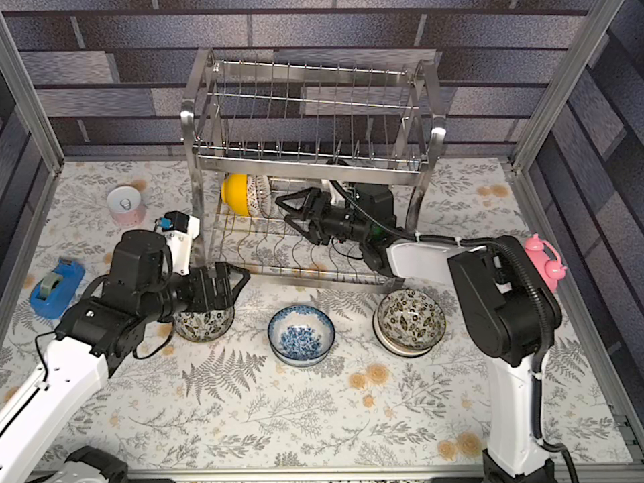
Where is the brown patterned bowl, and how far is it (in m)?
(261, 185), 1.111 m
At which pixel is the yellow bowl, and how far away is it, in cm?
(235, 189), 102.6 cm
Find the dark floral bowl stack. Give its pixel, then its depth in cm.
(406, 323), 90.4 cm
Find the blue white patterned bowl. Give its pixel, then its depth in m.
(299, 336), 0.905 m
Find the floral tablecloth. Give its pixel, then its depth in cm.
(306, 379), 88.8 cm
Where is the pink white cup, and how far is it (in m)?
(125, 202), 1.071 m
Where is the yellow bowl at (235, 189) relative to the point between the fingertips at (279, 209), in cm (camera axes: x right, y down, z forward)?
-9.1, -4.2, 6.7
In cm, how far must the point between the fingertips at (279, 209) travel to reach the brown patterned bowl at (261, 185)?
16.5
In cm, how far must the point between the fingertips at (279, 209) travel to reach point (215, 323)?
25.4
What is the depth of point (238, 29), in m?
1.010
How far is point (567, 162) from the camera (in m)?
1.102
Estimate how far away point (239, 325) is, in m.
0.952
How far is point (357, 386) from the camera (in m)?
0.875
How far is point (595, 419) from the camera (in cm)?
84.2
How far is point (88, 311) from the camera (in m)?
0.569
